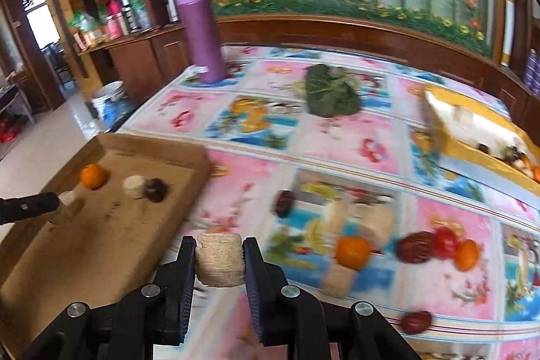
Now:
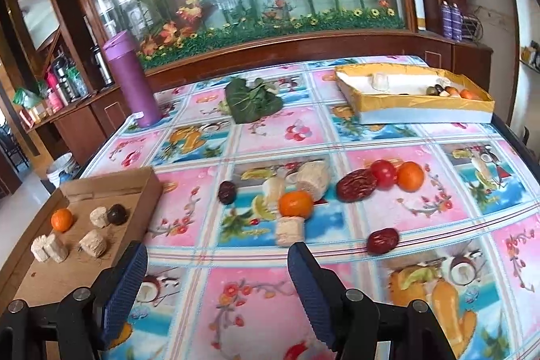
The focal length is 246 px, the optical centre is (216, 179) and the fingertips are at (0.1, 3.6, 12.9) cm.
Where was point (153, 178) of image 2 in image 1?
[204, 158]
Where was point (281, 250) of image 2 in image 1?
[322, 296]
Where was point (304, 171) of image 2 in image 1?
[373, 218]
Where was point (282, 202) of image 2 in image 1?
[341, 246]
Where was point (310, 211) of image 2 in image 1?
[364, 261]
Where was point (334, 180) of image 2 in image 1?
[396, 228]
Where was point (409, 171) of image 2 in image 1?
[467, 250]
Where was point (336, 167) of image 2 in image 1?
[402, 213]
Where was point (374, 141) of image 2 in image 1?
[445, 194]
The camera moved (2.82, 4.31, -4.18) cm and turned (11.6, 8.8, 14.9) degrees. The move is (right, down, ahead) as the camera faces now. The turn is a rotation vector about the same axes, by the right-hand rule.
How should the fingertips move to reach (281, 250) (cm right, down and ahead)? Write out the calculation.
In image 1: (322, 296)
Lens distortion: too large to triangulate
Depth ~ 20.4 cm
Right of the camera ~ 5.7 cm
Down from the camera ~ 6.2 cm
Offset = (right, down, depth) - fingertips = (5.7, 6.2, 20.4) - (0.1, 3.6, 12.9) = (5.6, 2.6, 7.5) cm
Between the fingers? no
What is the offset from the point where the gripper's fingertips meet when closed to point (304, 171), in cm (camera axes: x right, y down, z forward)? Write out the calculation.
In image 1: (373, 218)
Lens distortion: large, but it has little effect on this depth
With the camera's turn undone = (373, 218) rotated by (-11.6, -8.8, -14.9) degrees = (339, 229)
Parallax in y = 229 - 171 = 58 px
Pixels from centre = 229 - 179 = 50 px
Depth = (focal length * move down - pixels from centre * move ahead) / parallax = (246 * 4.31 - 50 * (-4.18)) / 58 = (1060.26 - (-209)) / 58 = 1269.26 / 58 = 21.9 cm
Right of the camera ~ 8.1 cm
Down from the camera ~ -0.7 cm
Offset = (right, down, depth) - fingertips = (8.1, -0.7, 21.9) - (0.1, 3.6, 12.9) = (8.0, -4.3, 9.0) cm
Between the fingers? no
